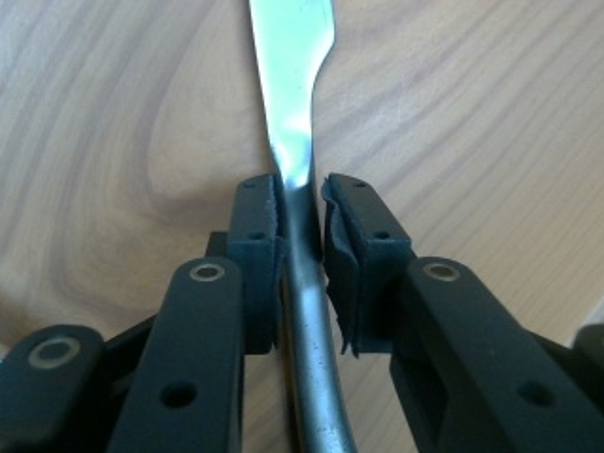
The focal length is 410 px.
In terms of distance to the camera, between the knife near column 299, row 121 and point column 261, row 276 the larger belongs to the knife near column 299, row 121.
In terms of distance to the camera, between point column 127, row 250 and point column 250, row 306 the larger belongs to point column 127, row 250.
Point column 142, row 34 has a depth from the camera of 10 centimeters.
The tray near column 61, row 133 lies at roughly 9 centimeters from the camera.
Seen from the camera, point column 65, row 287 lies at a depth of 10 centimeters.
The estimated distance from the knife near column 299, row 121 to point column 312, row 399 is 7 centimeters.
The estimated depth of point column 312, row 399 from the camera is 10 centimeters.
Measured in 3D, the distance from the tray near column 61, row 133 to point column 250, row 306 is 6 centimeters.
